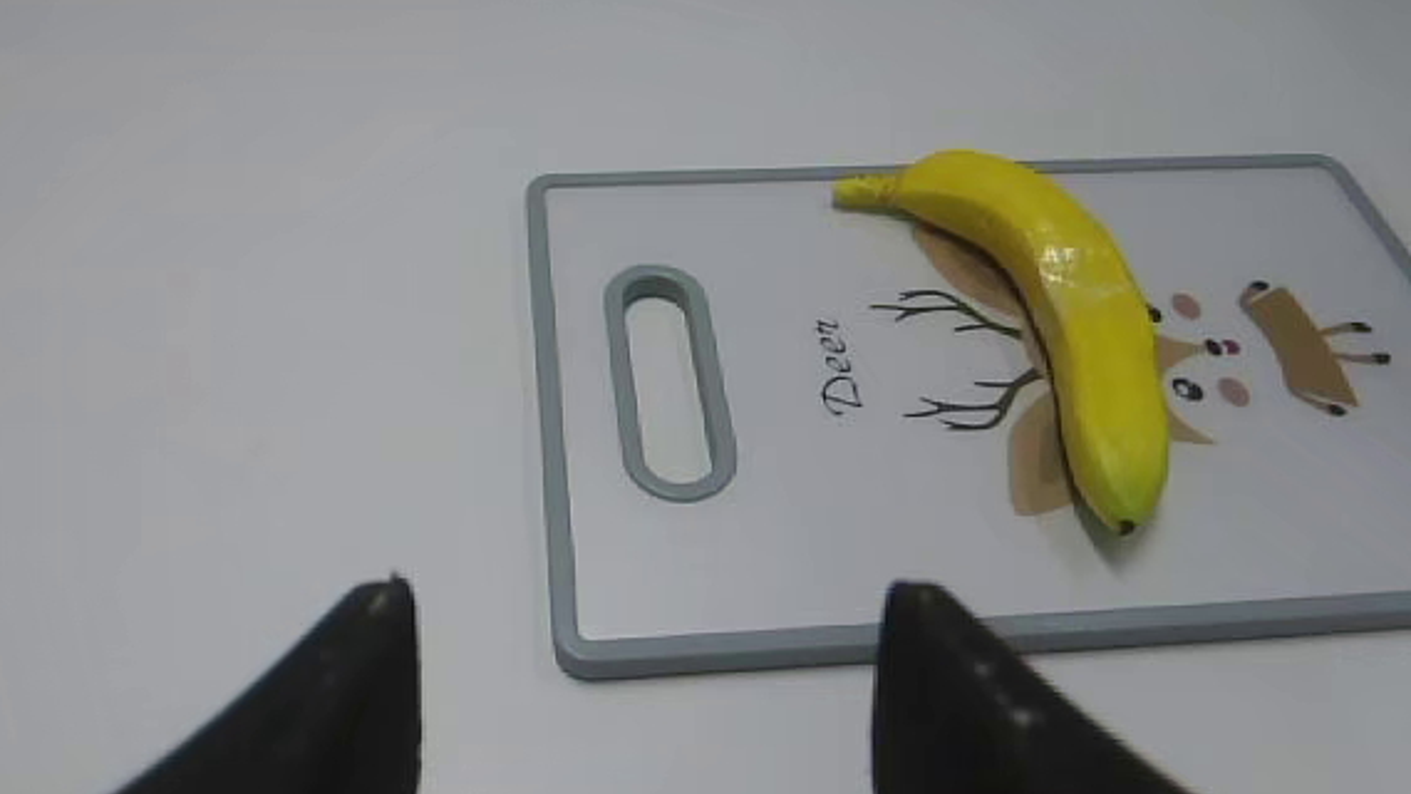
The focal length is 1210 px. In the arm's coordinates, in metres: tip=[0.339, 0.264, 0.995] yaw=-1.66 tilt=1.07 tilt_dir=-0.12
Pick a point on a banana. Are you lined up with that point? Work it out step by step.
Banana: pixel (1072, 276)
Spot straight below the gripper: below the image
Gap right in the image ≈ 0.173 m
Gap up in the image ≈ 0.259 m
Image right, in the arm's axes = (cos(yaw), sin(yaw)) = (cos(-1.66), sin(-1.66)) = (-0.089, -0.996)
Image up, in the arm's axes = (-sin(yaw), cos(yaw)) = (0.996, -0.089)
Move = gap right × image right + gap up × image up = 0.173 × (-0.089, -0.996) + 0.259 × (0.996, -0.089) = (0.243, -0.195) m
Goal = tip + move = (0.339, 0.264) + (0.243, -0.195) = (0.582, 0.069) m
Length of the move = √(0.243² + (-0.195)²) = 0.312 m
Lined up (within 0.02 m)? 0.312 ≥ 0.02, so no
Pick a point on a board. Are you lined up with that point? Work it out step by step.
Board: pixel (861, 356)
Spot straight below the gripper: below the image
Gap right in the image ≈ 0.100 m
Gap up in the image ≈ 0.246 m
Image right, in the arm's axes = (cos(yaw), sin(yaw)) = (cos(-1.66), sin(-1.66)) = (-0.089, -0.996)
Image up, in the arm's axes = (-sin(yaw), cos(yaw)) = (0.996, -0.089)
Move = gap right × image right + gap up × image up = 0.100 × (-0.089, -0.996) + 0.246 × (0.996, -0.089) = (0.236, -0.121) m
Goal = tip + move = (0.339, 0.264) + (0.236, -0.121) = (0.575, 0.143) m
Length of the move = √(0.236² + (-0.121)²) = 0.265 m
Lined up (within 0.02 m)? 0.265 ≥ 0.02, so no
